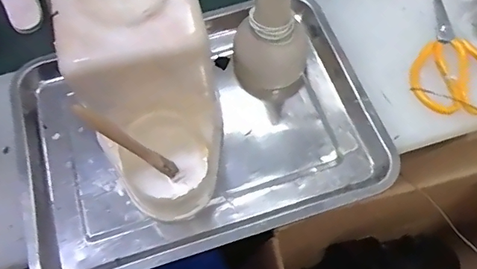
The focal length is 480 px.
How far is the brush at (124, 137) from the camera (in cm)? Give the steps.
Edge pixels: (71, 105), (178, 172)
Physical size across the view ≈ 11.4 cm
Size in the image = √((178 − 71)² + (172 − 105)²) = 126 px
Depth = focal length × physical size ÷ size in the image = 480 × 11.4 ÷ 126 = 43.4 cm
